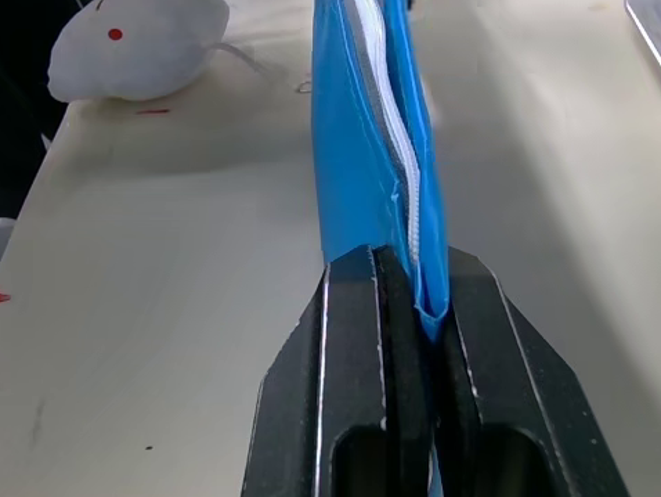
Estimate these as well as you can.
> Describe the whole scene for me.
A black two-fingered gripper reaches in from the bottom and pinches the end of a shiny blue zippered pouch. The table beneath is pale, with a few small marks on it. At the upper left sits a white plush toy with a red eye and a thin tail, next to a dark area beyond the table's edge.
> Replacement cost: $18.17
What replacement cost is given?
$18.17
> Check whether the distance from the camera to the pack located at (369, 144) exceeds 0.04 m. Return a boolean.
True
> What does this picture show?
A black gripper is holding a blue pouch with a white zipper above a pale tabletop, with a white plush toy nearby.
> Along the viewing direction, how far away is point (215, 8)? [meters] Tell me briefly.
Point (215, 8) has a depth from the camera of 0.258 m.
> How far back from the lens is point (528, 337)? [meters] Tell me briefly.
The range from the camera to point (528, 337) is 0.068 m.
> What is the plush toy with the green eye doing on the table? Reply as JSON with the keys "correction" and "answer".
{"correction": "The plush toy's visible eye is red, not green.", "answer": "It is resting on the table at the upper left."}
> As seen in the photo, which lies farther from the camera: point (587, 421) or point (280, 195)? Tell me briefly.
Of point (587, 421) and point (280, 195), the camera is farther from point (280, 195).
